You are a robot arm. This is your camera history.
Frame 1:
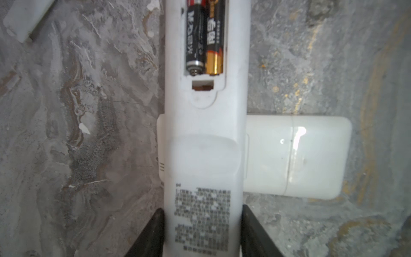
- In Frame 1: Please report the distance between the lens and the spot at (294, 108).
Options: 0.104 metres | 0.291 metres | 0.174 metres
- 0.104 metres
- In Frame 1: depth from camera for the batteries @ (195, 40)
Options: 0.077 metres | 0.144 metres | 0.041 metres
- 0.077 metres
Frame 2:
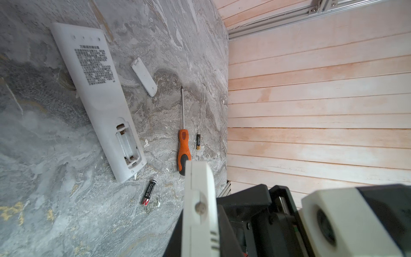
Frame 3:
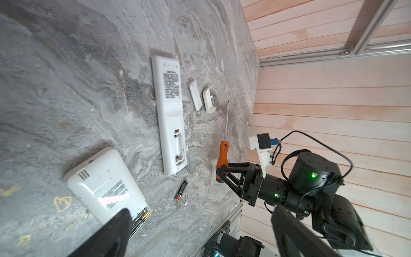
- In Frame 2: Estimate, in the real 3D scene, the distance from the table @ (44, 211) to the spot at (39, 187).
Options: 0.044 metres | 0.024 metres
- 0.024 metres
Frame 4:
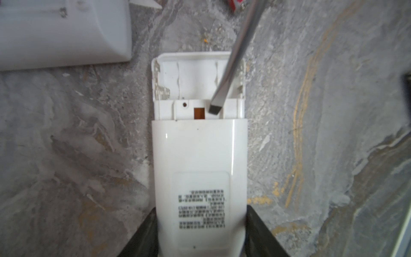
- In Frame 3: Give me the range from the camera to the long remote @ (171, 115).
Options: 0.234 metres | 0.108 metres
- 0.234 metres
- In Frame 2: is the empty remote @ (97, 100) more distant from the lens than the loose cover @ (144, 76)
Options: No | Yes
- No
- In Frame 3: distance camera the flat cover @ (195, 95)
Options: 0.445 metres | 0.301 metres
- 0.301 metres
